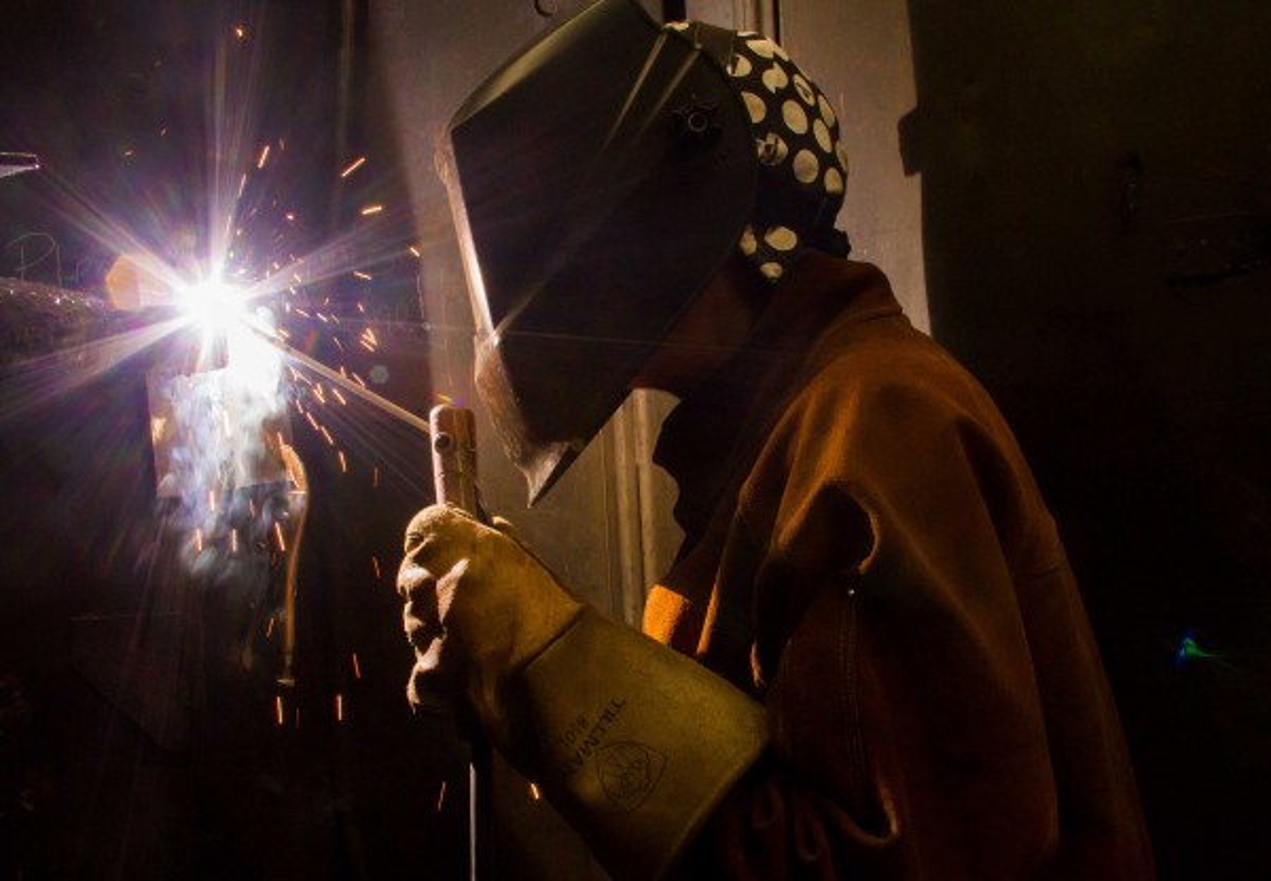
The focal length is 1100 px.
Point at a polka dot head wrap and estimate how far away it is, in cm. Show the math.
Pixel: (786, 155)
Edges: (761, 34), (803, 250)
Size in pixels = √((803 - 761)² + (250 - 34)²) = 220 px
True size ≈ 16.0 cm
Depth = focal length · true size / size in pixels = 1100 · 16.0 / 220 = 80.0 cm
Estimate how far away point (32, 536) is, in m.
0.96
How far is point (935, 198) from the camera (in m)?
0.98
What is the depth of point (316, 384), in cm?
114.8
